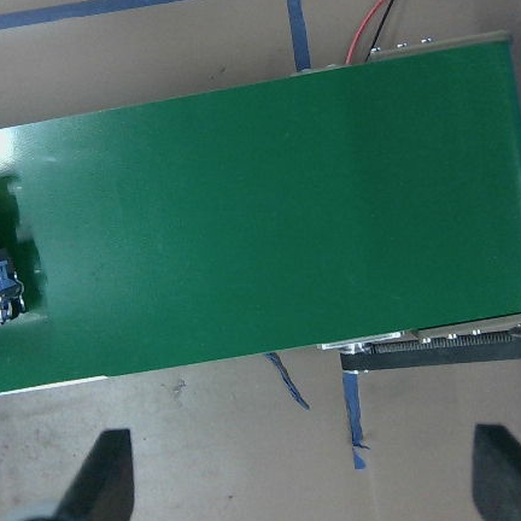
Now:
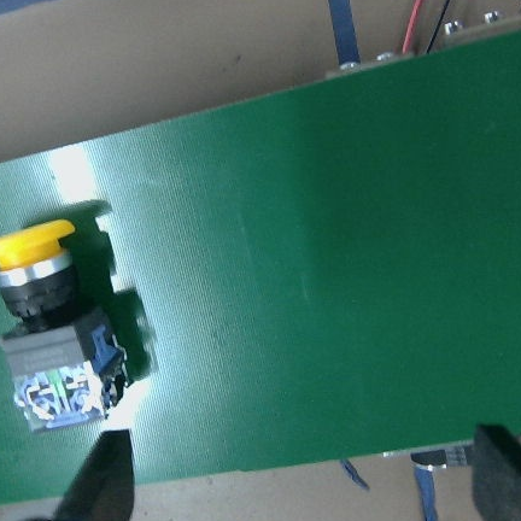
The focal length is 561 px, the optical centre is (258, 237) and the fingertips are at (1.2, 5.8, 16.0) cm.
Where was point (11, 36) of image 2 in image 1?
[45, 40]
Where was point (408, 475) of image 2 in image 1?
[339, 392]
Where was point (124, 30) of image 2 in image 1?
[135, 43]
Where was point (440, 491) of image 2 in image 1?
[364, 407]
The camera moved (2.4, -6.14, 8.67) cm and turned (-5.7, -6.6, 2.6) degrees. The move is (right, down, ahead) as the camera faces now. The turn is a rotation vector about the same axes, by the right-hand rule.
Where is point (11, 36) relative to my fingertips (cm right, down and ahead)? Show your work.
Same point in image 1: (45, 40)
Lens distortion: small
Without the rotation = (45, 40) rotated by (5.7, 6.6, -2.6) degrees = (100, -8)
Shift in x = 100 − 11 = 89 px
Pixels from centre = 100 − 258 = -158 px
Depth = (focal length × move right − pixels from centre × move ahead) ÷ shift = (561 × 2.4 − (-158) × 8.67) ÷ 89 = (1346.4 − (-1369.86)) ÷ 89 = 2716.26 ÷ 89 = 30.5 cm
Right of the camera = (x − centre x) × depth ÷ focal length = (11 − 258) × 30.5 ÷ 561 = -13.4 cm
Down from the camera = (y − centre y) × depth ÷ focal length = (36 − 237) × 30.5 ÷ 561 = -10.9 cm
Offset = (right, down, depth) − fingertips = (-13.4, -10.9, 30.5) − (1.2, 5.8, 16.0) = (-14.6, -16.7, 14.5) cm
Between the fingers? no
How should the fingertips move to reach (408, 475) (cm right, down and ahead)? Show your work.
Same point in image 1: (339, 392)
Lens distortion: small
Without the rotation = (339, 392) rotated by (5.7, 6.6, -2.6) degrees = (410, 331)
Shift in y = 331 − 475 = -144 px
Pixels from centre = 331 − 237 = 94 px
Depth = (focal length × move down − pixels from centre × move ahead) ÷ shift = (561 × (-6.14) − 94 × 8.67) ÷ (-144) = (-3444.54 − 814.98) ÷ (-144) = -4259.52 ÷ (-144) = 29.6 cm
Right of the camera = (x − centre x) × depth ÷ focal length = (408 − 258) × 29.6 ÷ 561 = 7.9 cm
Down from the camera = (y − centre y) × depth ÷ focal length = (475 − 237) × 29.6 ÷ 561 = 12.6 cm
Offset = (right, down, depth) − fingertips = (7.9, 12.6, 29.6) − (1.2, 5.8, 16.0) = (6.7, 6.8, 13.6) cm
Between the fingers? no
